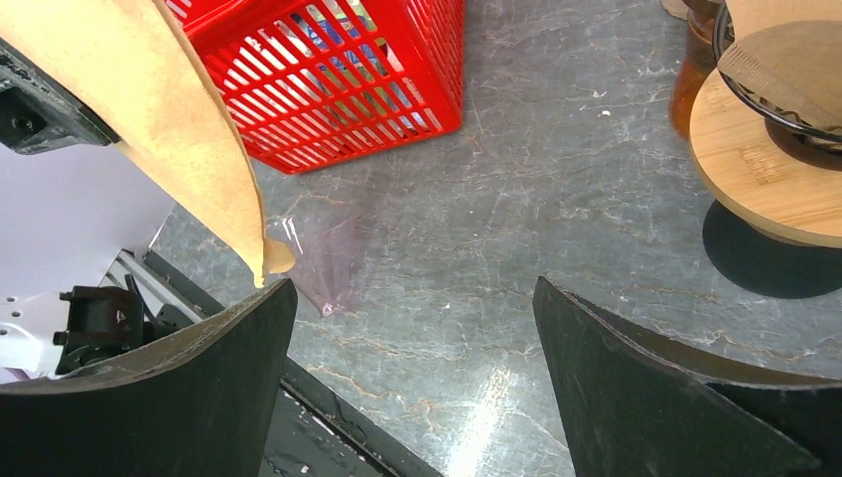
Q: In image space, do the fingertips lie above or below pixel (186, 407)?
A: above
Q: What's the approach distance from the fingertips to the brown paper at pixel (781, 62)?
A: 4.6 centimeters
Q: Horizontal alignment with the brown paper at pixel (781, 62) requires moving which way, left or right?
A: right
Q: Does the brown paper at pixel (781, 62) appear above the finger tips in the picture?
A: yes
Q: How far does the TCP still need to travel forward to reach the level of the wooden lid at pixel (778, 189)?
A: 5.2 centimeters
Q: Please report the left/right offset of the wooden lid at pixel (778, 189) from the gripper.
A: right 15.9 centimeters
